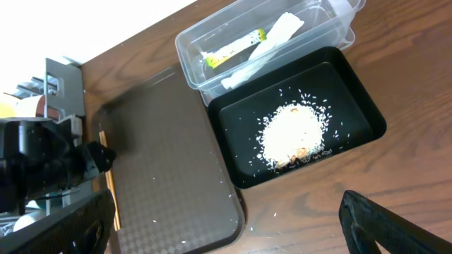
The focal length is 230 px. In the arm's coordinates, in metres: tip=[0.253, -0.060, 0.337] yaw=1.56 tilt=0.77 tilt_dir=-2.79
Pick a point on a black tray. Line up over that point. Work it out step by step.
Black tray: at (319, 74)
Going straight down, the gripper lands at: (286, 197)
Offset right in the picture ~ 0.077 m
Offset up in the picture ~ 0.230 m
Picture right, in the arm's axes = (cos(yaw), sin(yaw)) = (cos(1.56), sin(1.56)) = (0.011, 1.000)
Picture up, in the arm's axes = (-sin(yaw), cos(yaw)) = (-1.000, 0.011)
Move = offset right * picture right + offset up * picture up = 0.077 * (0.011, 1.000) + 0.230 * (-1.000, 0.011) = (-0.229, 0.080) m
New position = tip + move = (0.253, -0.060) + (-0.229, 0.080) = (0.024, 0.020) m
Length of the move = sqrt((-0.229)**2 + 0.080**2) = 0.243 m
Lined up before the move (within 0.02 m)? 0.243 >= 0.02, so no
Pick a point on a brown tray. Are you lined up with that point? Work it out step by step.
Brown tray: at (182, 217)
Going straight down, the gripper lands at: (286, 197)
Offset right in the picture ~ -0.206 m
Offset up in the picture ~ -0.043 m
Picture right, in the arm's axes = (cos(yaw), sin(yaw)) = (cos(1.56), sin(1.56)) = (0.011, 1.000)
Picture up, in the arm's axes = (-sin(yaw), cos(yaw)) = (-1.000, 0.011)
Move = offset right * picture right + offset up * picture up = -0.206 * (0.011, 1.000) + (-0.043) * (-1.000, 0.011) = (0.041, -0.206) m
New position = tip + move = (0.253, -0.060) + (0.041, -0.206) = (0.294, -0.266) m
Length of the move = sqrt(0.041**2 + (-0.206)**2) = 0.210 m
Lined up (within 0.02 m)? 0.210 >= 0.02, so no
